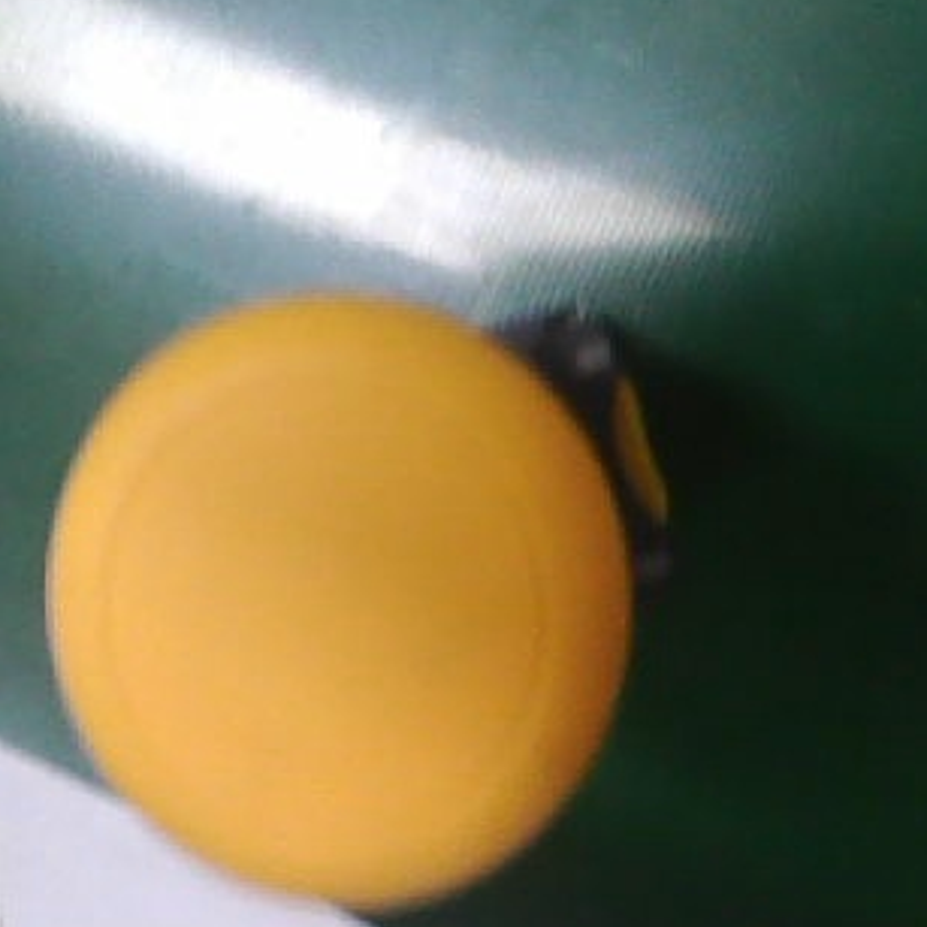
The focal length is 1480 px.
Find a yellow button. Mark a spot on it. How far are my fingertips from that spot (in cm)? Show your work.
Where the fingertips would meet: at (509, 832), depth ~ 11.7 cm
Yellow button: at (342, 602), depth ~ 10.0 cm
Forward = object depth - fingertip depth = 10.0 - 11.7 = -1.7 cm
Right of the fingertips ~ -1.2 cm
Down from the fingertips ~ -2.0 cm
Total distance = sqrt(forward**2 + right**2 + down**2) = sqrt((-1.7)**2 + (-1.2)**2 + (-2.0)**2) = 2.9 cm
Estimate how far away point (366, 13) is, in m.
0.167
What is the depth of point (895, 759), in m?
0.165
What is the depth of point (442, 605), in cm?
9.9
